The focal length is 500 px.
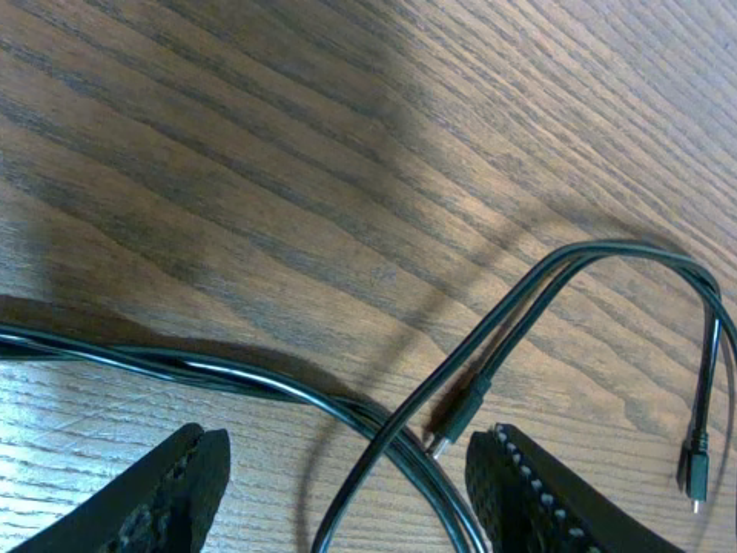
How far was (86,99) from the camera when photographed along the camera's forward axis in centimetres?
11.4

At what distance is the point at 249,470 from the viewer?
0.468 feet

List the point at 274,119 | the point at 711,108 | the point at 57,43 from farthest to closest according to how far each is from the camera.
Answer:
the point at 711,108 > the point at 274,119 > the point at 57,43

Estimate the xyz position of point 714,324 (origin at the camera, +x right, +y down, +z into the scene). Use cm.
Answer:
(16.4, 2.3, 23.9)

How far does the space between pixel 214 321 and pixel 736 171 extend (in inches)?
9.64

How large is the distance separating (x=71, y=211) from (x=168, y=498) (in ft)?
0.249

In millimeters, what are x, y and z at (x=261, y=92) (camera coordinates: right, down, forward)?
(-29, -49, 132)

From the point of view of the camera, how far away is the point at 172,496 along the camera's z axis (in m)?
0.075

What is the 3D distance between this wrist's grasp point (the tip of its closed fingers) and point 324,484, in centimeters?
6.8

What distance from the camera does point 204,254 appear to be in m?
0.130

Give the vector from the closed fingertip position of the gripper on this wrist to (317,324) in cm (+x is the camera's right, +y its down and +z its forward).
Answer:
(-1.1, -2.0, 5.2)

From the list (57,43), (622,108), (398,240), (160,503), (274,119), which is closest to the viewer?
(160,503)

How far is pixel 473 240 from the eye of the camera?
0.170 metres

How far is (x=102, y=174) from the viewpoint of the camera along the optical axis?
117 millimetres

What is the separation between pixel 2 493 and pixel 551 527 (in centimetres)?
12.3

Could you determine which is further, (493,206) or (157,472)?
(493,206)

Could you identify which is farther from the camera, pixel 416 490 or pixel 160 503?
pixel 416 490

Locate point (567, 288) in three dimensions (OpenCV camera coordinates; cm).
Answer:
(7.6, 0.4, 19.3)

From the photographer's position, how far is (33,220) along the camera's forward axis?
0.111m

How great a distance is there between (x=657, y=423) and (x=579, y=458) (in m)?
0.050

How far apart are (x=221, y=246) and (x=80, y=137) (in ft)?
0.137

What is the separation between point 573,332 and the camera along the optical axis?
198 mm

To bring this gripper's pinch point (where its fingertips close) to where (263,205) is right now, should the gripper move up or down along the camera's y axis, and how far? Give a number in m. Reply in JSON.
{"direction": "up", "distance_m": 0.053}

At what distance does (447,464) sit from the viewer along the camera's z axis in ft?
0.576

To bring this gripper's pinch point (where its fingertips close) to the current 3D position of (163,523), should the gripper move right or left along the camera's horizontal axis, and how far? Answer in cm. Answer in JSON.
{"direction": "left", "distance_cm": 2.6}

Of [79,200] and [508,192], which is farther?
[508,192]

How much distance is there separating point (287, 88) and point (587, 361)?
155mm
